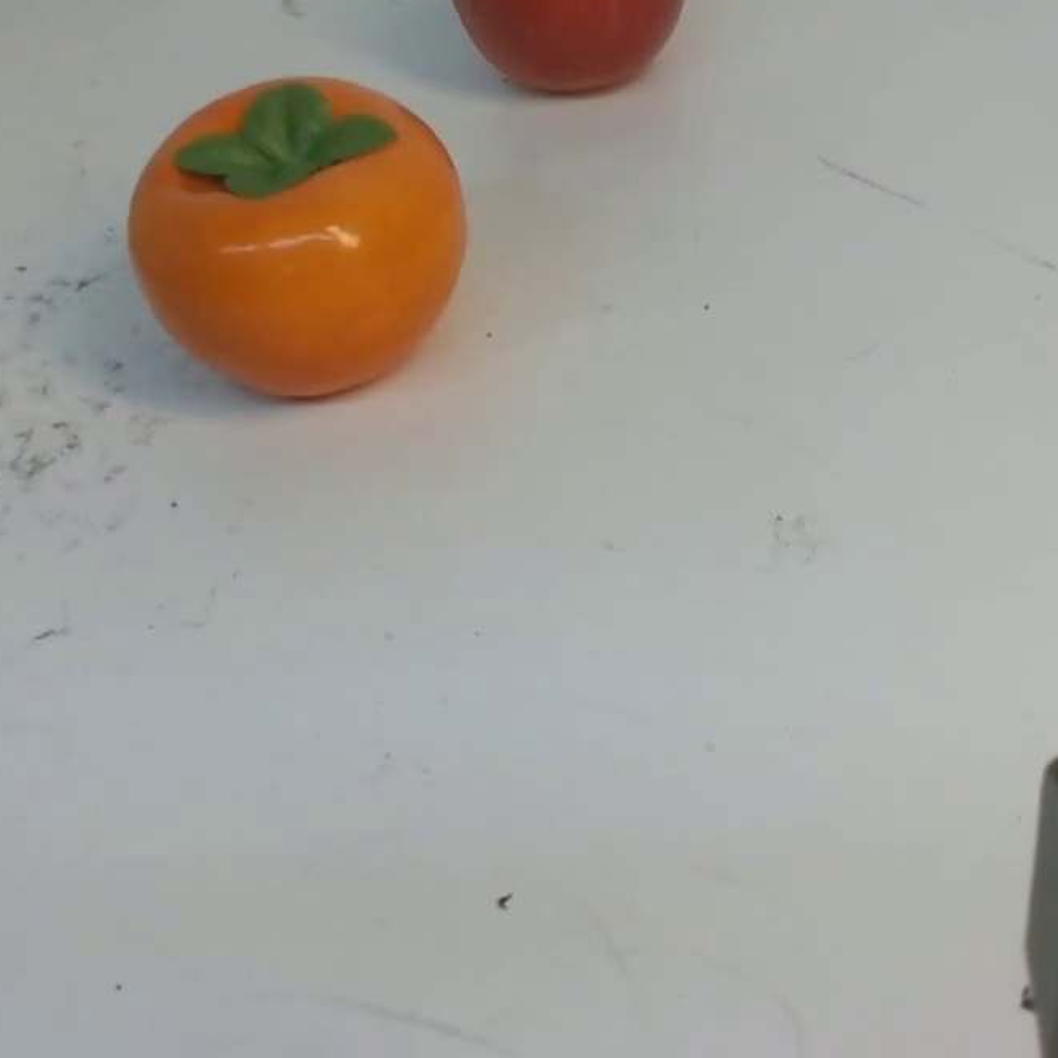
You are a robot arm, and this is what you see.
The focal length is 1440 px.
the persimmon at pixel (x=293, y=211) physical width	0.081 metres
estimated depth of the persimmon at pixel (x=293, y=211)	0.335 metres
